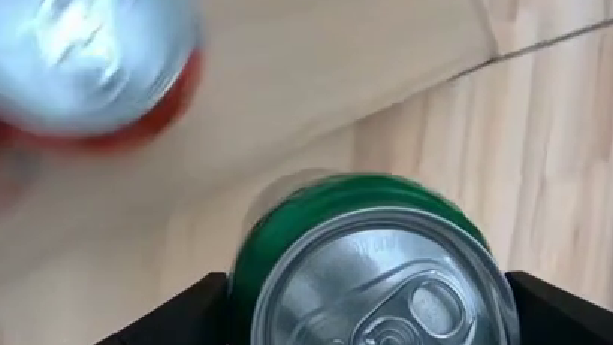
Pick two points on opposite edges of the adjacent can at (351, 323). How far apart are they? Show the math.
True size ≈ 5.5 cm
Opposite edges: (230, 323), (516, 323)
Apparent size = 516 − 230 = 286 px
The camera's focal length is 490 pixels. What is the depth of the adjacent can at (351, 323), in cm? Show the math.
Distance = focal length × true size / apparent size = 490 × 5.5 / 286 = 9.4 cm
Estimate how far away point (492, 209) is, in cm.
37.6
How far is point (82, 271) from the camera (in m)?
0.268
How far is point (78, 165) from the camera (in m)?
0.226
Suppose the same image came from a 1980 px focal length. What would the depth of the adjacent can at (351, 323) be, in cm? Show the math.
Distance = focal length × true size / apparent size = 1980 × 5.5 / 286 = 38.1 cm
